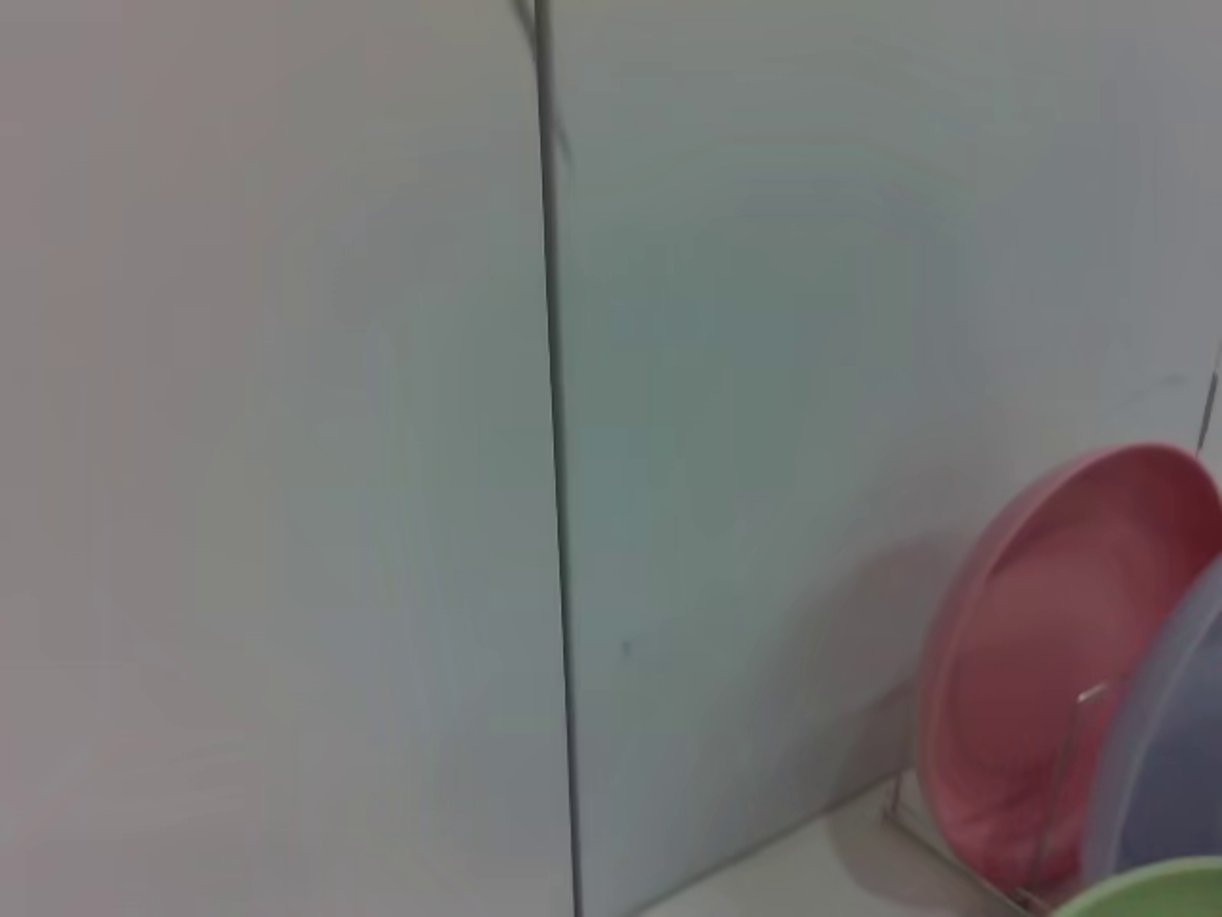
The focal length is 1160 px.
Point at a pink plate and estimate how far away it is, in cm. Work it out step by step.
Position in the image: (1051, 669)
Edges: (957, 855), (1141, 443)
Size in the image = √((1141 - 957)² + (855 - 443)²) = 451 px
Actual size ≈ 18.1 cm
Distance = focal length × actual size / size in the image = 1160 × 18.1 / 451 = 46.6 cm
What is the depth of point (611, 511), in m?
0.413
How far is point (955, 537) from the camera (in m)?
0.541
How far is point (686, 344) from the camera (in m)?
0.406
